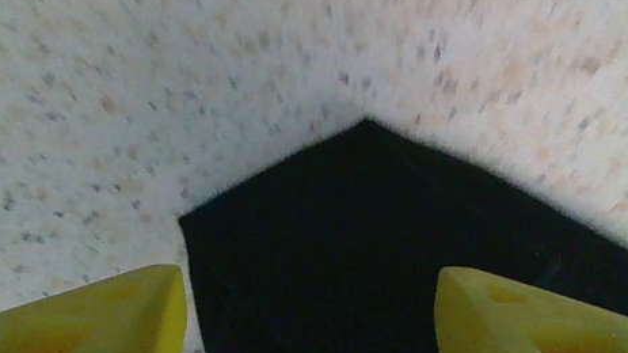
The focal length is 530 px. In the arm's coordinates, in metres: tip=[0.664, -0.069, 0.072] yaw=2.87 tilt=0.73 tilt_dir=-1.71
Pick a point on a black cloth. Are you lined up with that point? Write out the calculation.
Black cloth: pixel (316, 259)
Where the gripper would land if lowered vertically: (324, 280)
Offset right in the picture ≈ -0.002 m
Offset up in the picture ≈ 0.005 m
Picture right, in the arm's axes = (cos(yaw), sin(yaw)) = (cos(2.87), sin(2.87)) = (-0.963, 0.268)
Picture up, in the arm's axes = (-sin(yaw), cos(yaw)) = (-0.268, -0.963)
Move = offset right × picture right + offset up × picture up = -0.002 × (-0.963, 0.268) + 0.005 × (-0.268, -0.963) = (0.001, -0.005) m
Goal = tip + move = (0.664, -0.069) + (0.001, -0.005) = (0.665, -0.074) m
Length of the move = √(0.001² + (-0.005)²) = 0.005 m
Lined up (within 0.02 m)? 0.005 < 0.02, so yes
